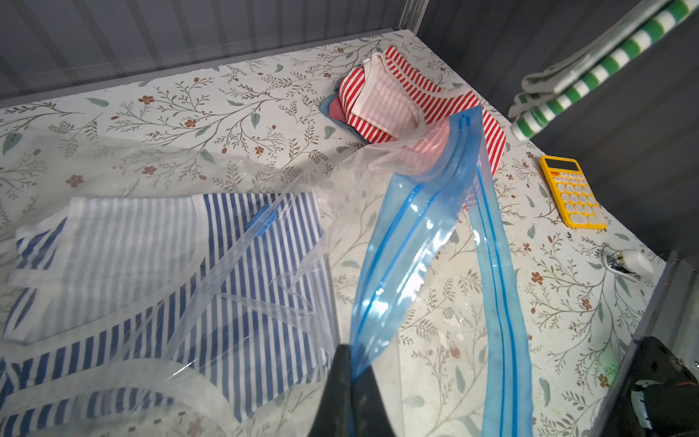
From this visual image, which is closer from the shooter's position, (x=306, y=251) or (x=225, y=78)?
(x=306, y=251)

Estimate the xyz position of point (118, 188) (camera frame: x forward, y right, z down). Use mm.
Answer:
(298, -281, -33)

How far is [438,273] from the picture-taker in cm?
33.1

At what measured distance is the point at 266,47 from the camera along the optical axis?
19.83 inches

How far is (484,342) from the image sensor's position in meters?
0.30

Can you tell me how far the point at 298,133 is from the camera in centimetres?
39.5

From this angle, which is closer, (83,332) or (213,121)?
(83,332)

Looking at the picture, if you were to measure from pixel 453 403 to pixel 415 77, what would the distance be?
1.522 ft

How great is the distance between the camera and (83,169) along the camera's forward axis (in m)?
0.30

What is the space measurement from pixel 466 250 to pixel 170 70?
544mm

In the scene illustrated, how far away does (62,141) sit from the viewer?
0.31m

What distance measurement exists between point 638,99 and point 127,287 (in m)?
0.77

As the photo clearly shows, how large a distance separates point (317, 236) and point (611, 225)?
53.7 centimetres

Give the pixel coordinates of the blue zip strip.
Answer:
(401,264)

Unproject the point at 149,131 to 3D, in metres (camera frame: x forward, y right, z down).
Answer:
(0.343, -0.280, -0.112)

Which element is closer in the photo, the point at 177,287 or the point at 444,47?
the point at 177,287

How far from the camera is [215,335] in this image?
0.24m

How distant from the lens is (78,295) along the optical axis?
0.765 feet
